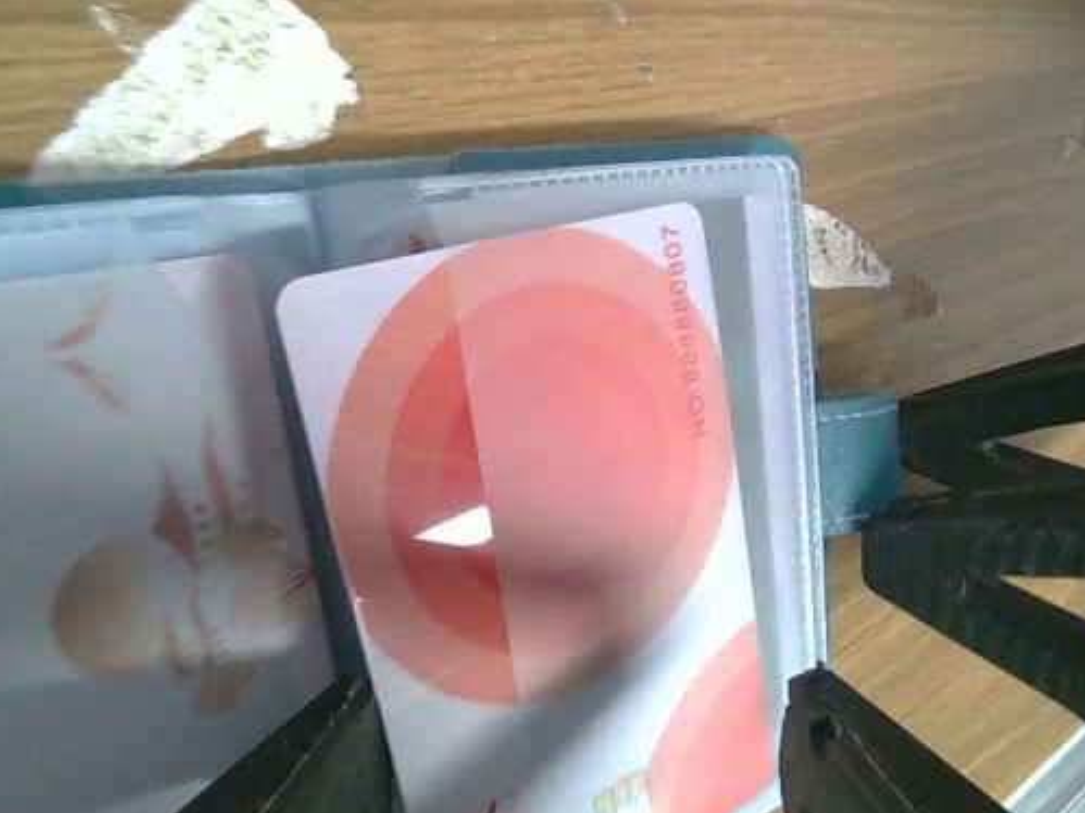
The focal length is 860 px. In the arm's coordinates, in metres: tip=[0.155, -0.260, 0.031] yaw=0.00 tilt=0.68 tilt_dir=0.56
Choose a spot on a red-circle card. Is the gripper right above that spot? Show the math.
Red-circle card: pixel (512, 401)
Going straight down, the gripper lands at: (557, 708)
Offset right in the picture ≈ -0.005 m
Offset up in the picture ≈ 0.037 m
Picture right, in the arm's axes = (cos(yaw), sin(yaw)) = (cos(0.00), sin(0.00)) = (1.000, 0.000)
Picture up, in the arm's axes = (-sin(yaw), cos(yaw)) = (0.000, 1.000)
Move = offset right × picture right + offset up × picture up = -0.005 × (1.000, 0.000) + 0.037 × (0.000, 1.000) = (-0.005, 0.037) m
Goal = tip + move = (0.155, -0.260) + (-0.005, 0.037) = (0.150, -0.223) m
Distance to move = √((-0.005)² + 0.037²) = 0.037 m
Lined up (within 0.02 m)? 0.037 ≥ 0.02, so no
